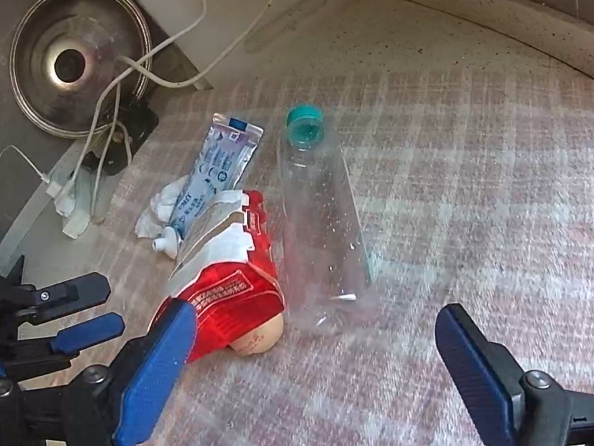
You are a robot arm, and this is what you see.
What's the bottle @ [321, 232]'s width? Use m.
approximately 0.066m
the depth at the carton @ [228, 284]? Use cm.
approximately 17.7cm
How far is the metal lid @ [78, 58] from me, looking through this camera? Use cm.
approximately 49.0cm
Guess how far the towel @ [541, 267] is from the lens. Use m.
approximately 0.177m
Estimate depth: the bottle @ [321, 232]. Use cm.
approximately 27.5cm
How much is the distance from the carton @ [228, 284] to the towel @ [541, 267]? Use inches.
approximately 7.0in
